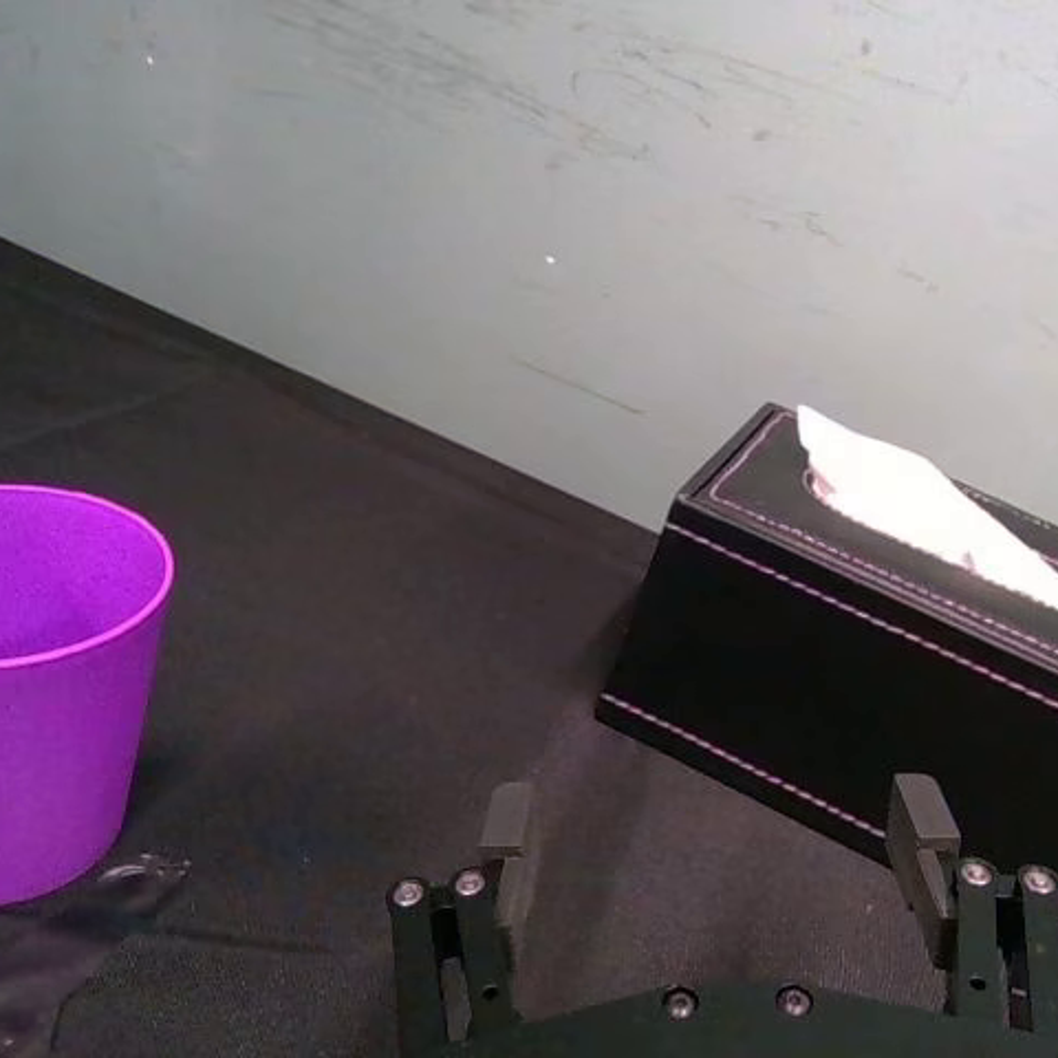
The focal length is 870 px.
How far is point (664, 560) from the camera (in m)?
0.280
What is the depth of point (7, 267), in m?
0.478
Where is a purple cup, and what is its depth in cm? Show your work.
Pixel: (60, 574)
Edge pixels: (59, 490), (59, 887)
Size in pixels = 887 - 490 = 397 px
Actual size: about 9.4 cm
Depth = focal length * actual size / size in pixels = 870 * 9.4 / 397 = 20.6 cm
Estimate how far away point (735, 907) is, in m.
0.264
